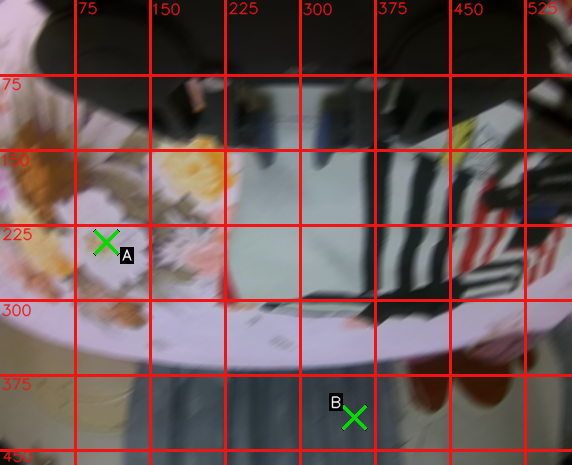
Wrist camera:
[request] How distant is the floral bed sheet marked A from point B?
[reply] 155.0 centimetres
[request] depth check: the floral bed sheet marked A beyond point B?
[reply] nope
